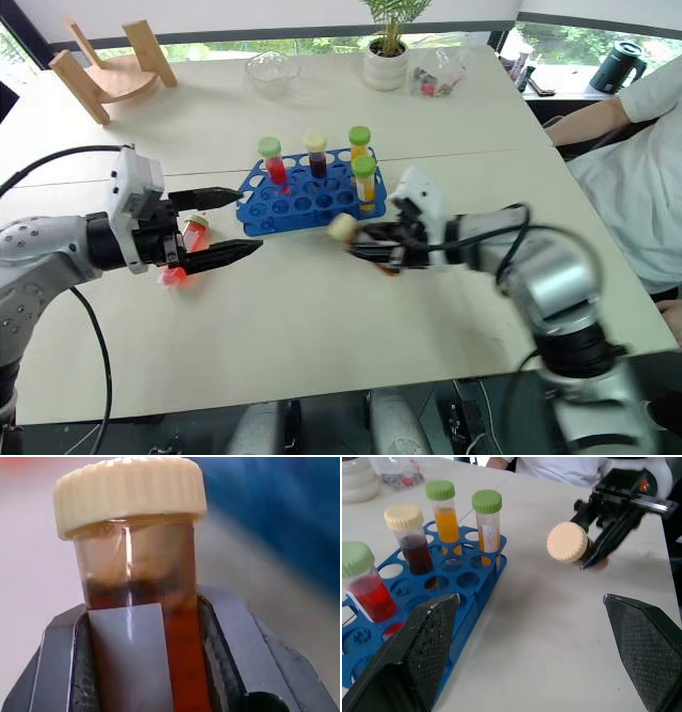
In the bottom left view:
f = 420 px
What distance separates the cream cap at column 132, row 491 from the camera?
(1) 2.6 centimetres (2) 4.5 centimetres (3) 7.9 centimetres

3

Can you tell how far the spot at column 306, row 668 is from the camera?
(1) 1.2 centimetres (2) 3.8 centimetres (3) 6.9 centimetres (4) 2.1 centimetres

3

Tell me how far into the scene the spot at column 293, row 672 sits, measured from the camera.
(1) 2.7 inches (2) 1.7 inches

1

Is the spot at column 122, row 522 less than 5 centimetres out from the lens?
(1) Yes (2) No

2

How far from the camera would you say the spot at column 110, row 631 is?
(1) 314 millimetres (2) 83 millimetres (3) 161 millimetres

2

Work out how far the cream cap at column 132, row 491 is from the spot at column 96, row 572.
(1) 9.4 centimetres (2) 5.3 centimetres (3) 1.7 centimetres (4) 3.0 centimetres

3

